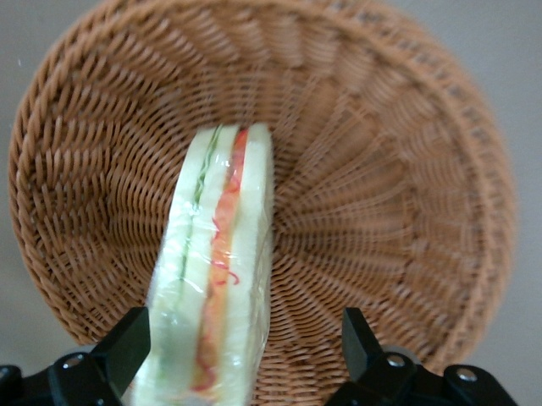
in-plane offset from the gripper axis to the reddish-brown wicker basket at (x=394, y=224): 9.3 cm right, then 3.1 cm up
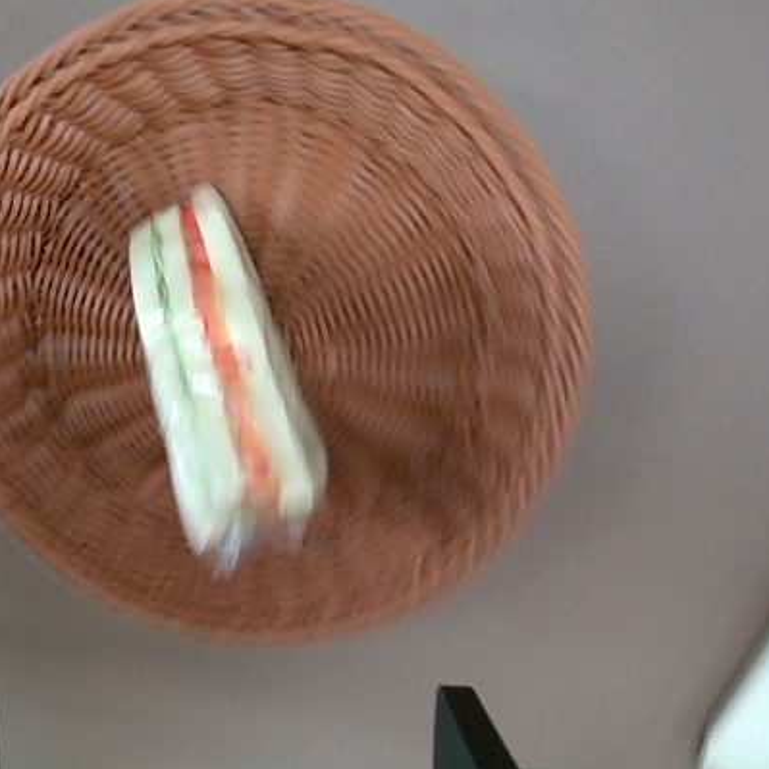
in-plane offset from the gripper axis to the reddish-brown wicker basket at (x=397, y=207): 6.8 cm right, then 13.5 cm up
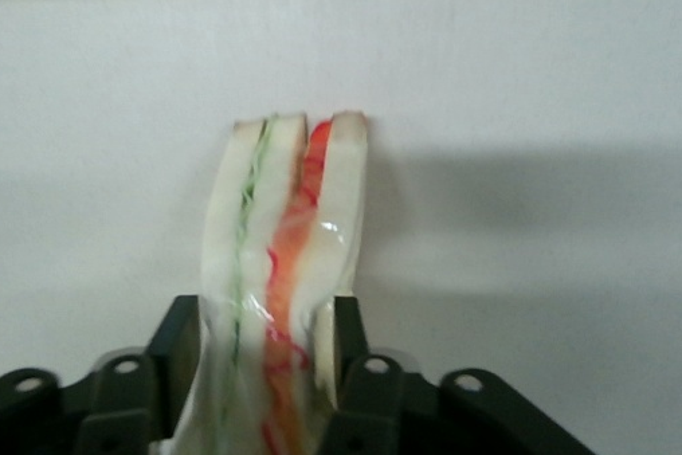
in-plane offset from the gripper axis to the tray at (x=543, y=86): 9.6 cm right, then 7.2 cm up
